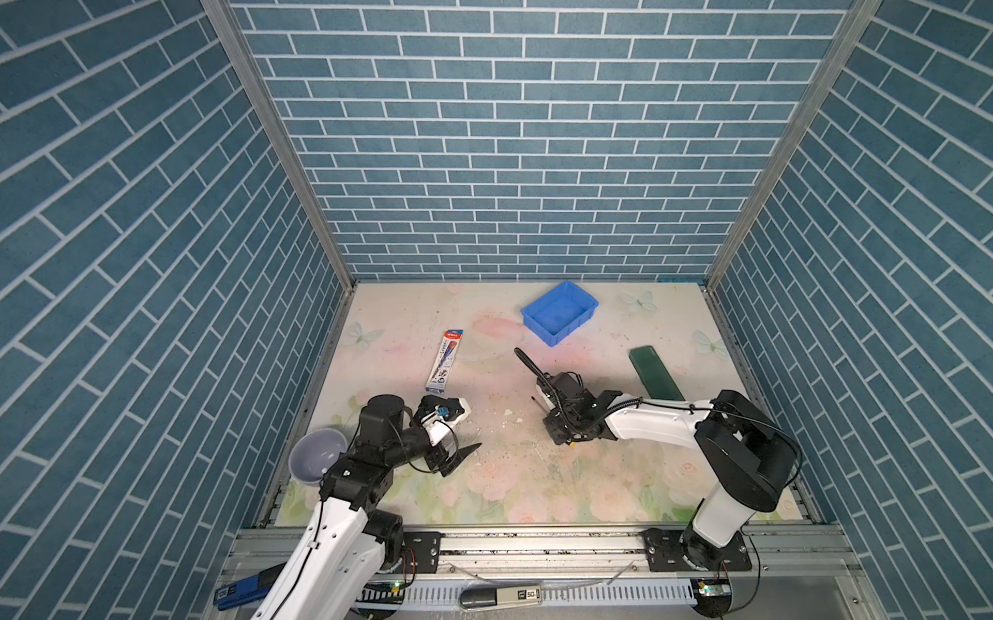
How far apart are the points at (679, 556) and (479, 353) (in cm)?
64.3
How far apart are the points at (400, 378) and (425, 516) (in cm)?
35.4
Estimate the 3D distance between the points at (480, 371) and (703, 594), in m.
0.676
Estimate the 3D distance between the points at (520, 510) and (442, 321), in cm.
55.7
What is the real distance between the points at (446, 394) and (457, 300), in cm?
32.7
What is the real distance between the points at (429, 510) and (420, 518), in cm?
2.1
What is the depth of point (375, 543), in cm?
62.8
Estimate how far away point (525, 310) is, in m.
1.105
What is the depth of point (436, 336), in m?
1.098
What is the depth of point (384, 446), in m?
0.587
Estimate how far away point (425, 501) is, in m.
0.822
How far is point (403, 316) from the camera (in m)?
1.142
